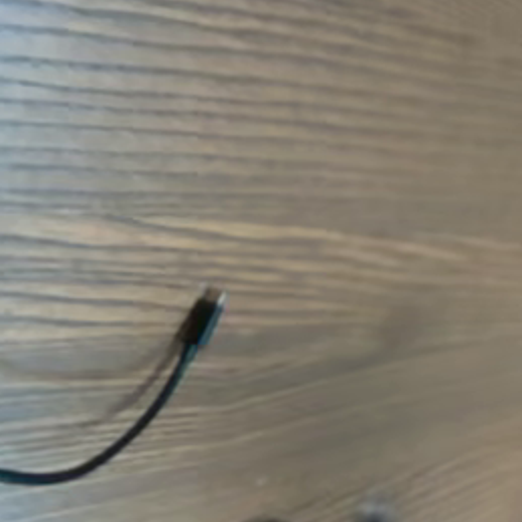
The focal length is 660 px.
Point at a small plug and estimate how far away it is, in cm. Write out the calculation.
Position in the image: (208, 309)
Edges: (189, 345), (216, 290)
Apparent size = √((216 - 189)² + (345 - 290)²) = 61 px
Real size ≈ 2.9 cm
Depth = focal length × real size / apparent size = 660 × 2.9 / 61 = 31.4 cm
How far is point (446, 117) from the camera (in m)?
0.389
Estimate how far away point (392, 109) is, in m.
0.358
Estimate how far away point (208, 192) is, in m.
0.295
